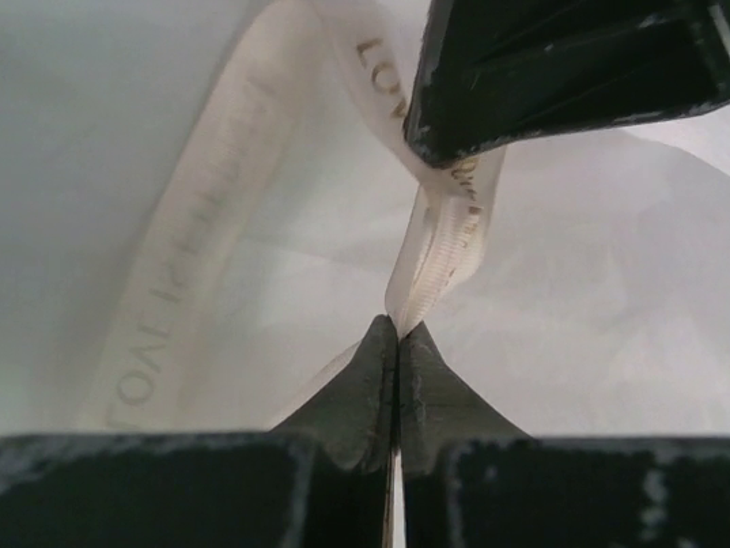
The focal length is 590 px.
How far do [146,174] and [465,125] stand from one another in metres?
0.105

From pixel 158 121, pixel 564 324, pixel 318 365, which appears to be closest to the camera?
pixel 158 121

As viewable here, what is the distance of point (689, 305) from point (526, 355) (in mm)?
82

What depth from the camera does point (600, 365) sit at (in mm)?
240

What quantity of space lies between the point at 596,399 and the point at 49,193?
0.713 feet

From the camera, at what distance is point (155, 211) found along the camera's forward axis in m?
0.190

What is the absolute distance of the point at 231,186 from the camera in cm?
19.4

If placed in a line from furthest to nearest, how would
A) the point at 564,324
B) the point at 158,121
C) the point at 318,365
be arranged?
the point at 564,324 > the point at 318,365 > the point at 158,121

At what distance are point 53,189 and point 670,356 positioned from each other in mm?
248

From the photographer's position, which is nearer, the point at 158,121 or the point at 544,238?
the point at 158,121

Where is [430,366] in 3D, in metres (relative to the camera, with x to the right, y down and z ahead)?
(0.012, 0.017, 0.107)

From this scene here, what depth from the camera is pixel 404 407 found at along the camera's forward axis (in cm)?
9.1

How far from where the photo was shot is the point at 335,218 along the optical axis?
20.4cm

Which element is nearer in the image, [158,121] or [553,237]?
[158,121]

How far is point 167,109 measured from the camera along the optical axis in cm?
18.8

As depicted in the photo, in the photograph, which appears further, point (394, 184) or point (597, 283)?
point (597, 283)

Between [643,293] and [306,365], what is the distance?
145 mm

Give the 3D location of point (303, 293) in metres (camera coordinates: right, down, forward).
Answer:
(-0.021, 0.007, 0.208)

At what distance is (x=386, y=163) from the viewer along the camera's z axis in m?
0.202

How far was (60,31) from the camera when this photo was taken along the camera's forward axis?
180 mm

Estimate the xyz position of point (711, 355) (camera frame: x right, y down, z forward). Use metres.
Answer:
(0.158, 0.037, 0.255)

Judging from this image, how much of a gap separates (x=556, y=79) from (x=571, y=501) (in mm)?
113

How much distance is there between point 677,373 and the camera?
25.2 cm
